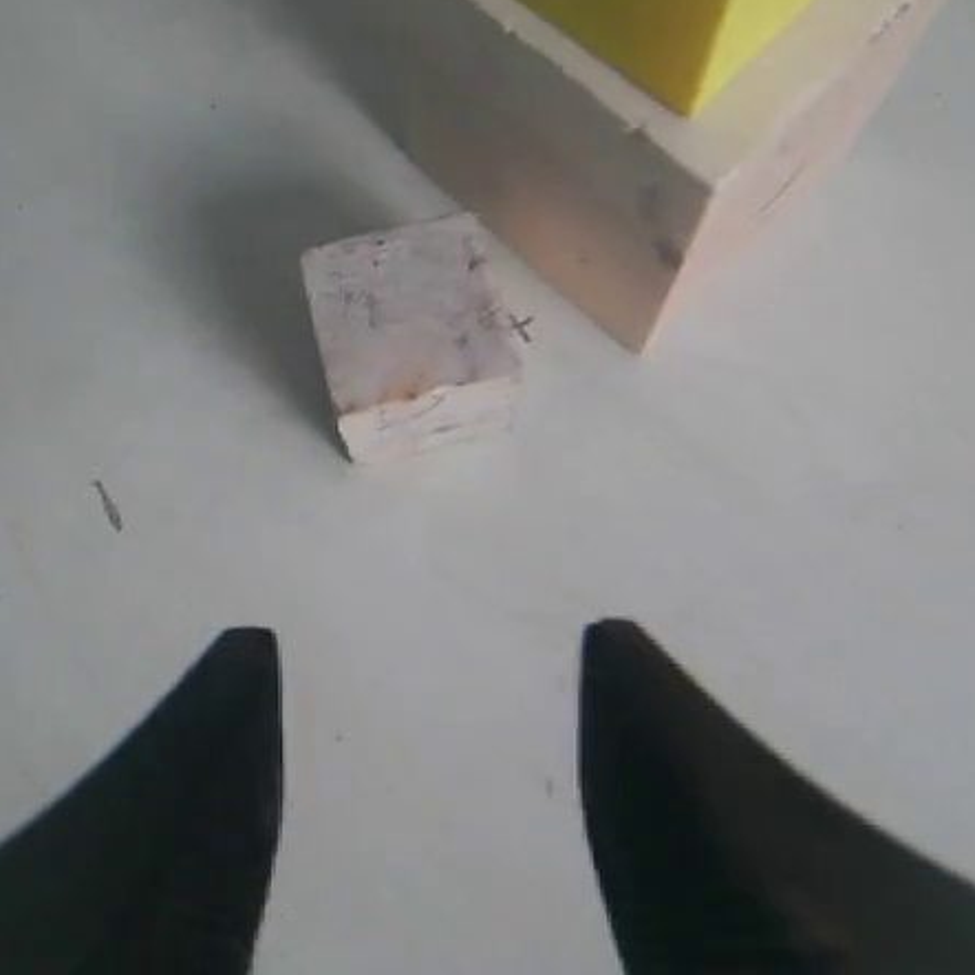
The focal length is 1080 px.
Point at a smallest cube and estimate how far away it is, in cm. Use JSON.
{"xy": [413, 329], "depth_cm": 22.3}
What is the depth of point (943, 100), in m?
0.282
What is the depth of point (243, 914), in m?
0.100
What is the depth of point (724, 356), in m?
0.261
